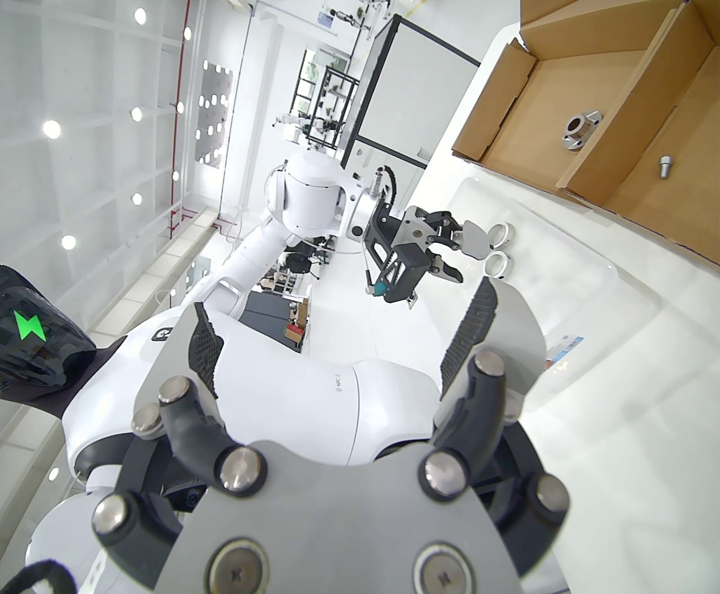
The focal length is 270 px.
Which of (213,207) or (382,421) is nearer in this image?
(382,421)

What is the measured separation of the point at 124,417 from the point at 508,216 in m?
0.645

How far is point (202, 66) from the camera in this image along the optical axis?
18.520 ft

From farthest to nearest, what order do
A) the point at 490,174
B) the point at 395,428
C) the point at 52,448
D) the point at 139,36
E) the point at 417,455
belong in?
1. the point at 139,36
2. the point at 52,448
3. the point at 490,174
4. the point at 395,428
5. the point at 417,455

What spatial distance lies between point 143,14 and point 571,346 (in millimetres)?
7320

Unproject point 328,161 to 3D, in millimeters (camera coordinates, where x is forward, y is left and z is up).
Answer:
(352, 20, 164)

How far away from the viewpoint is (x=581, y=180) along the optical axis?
28.6 cm

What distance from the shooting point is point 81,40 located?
352.7cm

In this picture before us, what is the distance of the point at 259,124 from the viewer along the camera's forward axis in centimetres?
616.2

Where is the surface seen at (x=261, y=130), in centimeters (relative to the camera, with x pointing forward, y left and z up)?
(622.3, 189.7, 361.5)

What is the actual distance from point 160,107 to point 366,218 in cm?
734.3

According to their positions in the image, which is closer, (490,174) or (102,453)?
(102,453)

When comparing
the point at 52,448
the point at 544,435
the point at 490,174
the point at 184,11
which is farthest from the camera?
the point at 184,11

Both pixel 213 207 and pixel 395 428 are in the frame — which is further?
pixel 213 207

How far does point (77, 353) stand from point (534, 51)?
3.172 feet

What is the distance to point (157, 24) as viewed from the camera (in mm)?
4653

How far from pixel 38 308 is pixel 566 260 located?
2.605 ft

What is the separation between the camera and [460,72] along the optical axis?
2.906ft

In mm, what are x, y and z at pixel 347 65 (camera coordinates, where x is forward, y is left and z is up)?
(5577, -104, 4706)

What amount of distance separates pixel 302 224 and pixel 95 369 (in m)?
0.403

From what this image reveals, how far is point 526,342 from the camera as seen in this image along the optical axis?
0.079 metres

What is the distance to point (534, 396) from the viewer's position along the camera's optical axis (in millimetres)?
334

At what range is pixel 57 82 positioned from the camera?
3.457 metres
